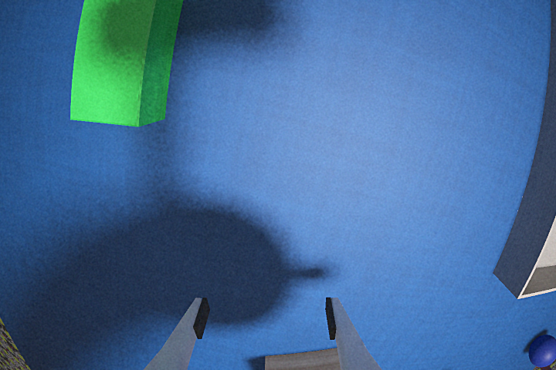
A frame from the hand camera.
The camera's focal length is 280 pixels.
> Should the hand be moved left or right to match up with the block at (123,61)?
left
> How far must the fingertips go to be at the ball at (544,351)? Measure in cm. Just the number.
31.7
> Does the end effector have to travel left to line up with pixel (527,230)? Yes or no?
No
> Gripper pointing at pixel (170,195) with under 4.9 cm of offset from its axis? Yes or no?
No
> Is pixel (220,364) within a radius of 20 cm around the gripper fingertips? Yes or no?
Yes
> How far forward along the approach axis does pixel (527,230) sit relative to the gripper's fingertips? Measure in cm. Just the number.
1.3
